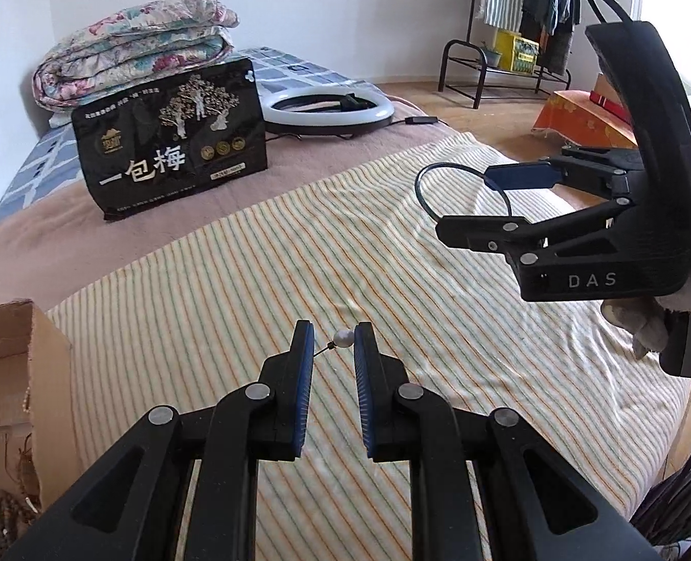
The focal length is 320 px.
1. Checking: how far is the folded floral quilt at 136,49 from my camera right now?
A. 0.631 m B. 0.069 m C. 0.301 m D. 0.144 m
A. 0.631 m
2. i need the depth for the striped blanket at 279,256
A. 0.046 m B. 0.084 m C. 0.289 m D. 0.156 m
C. 0.289 m
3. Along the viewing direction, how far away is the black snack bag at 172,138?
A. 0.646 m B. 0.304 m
B. 0.304 m
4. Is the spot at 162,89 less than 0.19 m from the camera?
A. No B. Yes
A. No
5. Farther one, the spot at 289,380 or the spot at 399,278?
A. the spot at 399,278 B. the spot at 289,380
A. the spot at 399,278
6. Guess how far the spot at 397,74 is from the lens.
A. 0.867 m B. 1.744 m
B. 1.744 m
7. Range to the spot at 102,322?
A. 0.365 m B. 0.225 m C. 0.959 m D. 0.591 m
B. 0.225 m
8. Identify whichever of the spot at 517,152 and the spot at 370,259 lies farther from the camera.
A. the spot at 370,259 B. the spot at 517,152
B. the spot at 517,152
